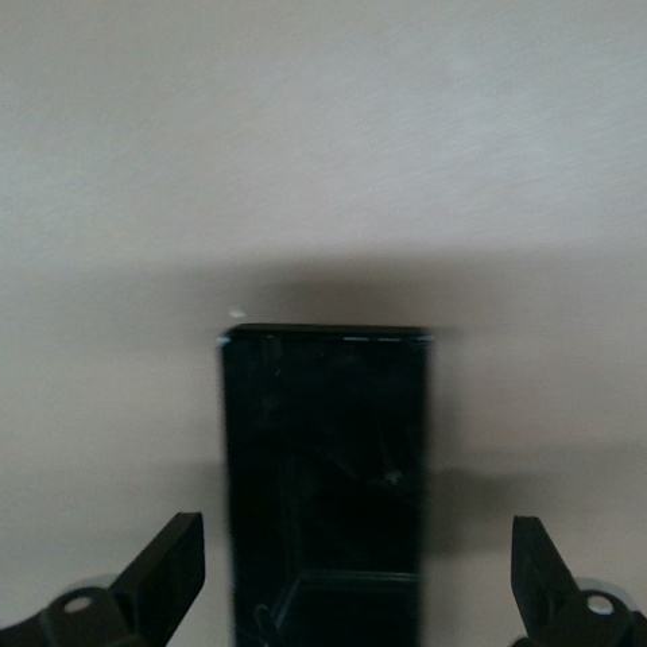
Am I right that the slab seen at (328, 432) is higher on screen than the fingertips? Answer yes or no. yes
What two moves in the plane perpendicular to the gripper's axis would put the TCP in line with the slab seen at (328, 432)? left: 1.0 cm, then up: 2.9 cm
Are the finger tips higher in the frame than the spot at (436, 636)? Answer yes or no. yes
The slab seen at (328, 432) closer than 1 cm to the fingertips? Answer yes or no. no
